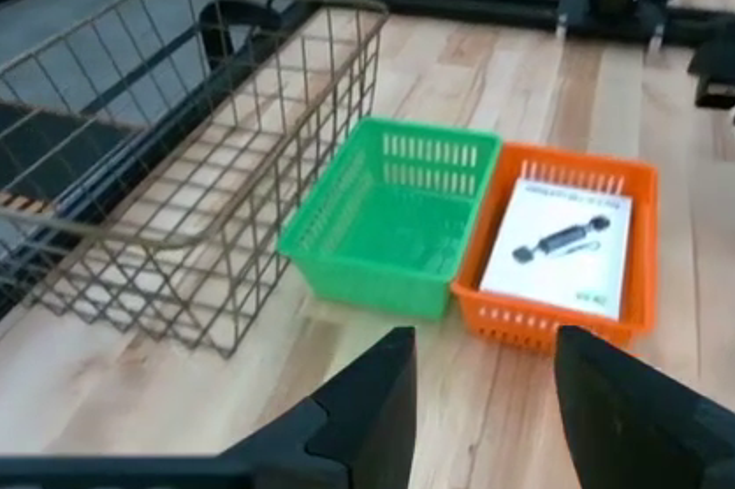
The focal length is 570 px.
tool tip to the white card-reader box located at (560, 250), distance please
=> My estimate: 11 in.
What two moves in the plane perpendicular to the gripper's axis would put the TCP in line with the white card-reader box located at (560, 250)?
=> It's 3 in to the right and 3 in down in the gripper's frame.
